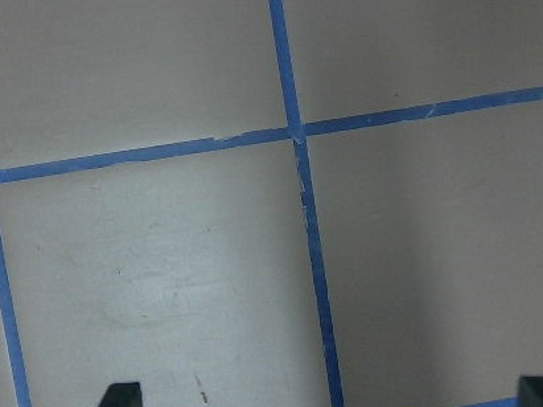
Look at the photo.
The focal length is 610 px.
Relative to the camera, the spot at x=21, y=329 sits at a depth of 48.0 cm.
distance from the spot at x=304, y=112 to the spot at x=21, y=329 is roughly 27.4 cm
Along the camera's viewing axis, the spot at x=373, y=315 is 48.2 cm out.
Seen from the camera, the spot at x=464, y=394 lies at a depth of 49.1 cm.
The spot at x=377, y=4 lies at roughly 45.2 cm from the camera.
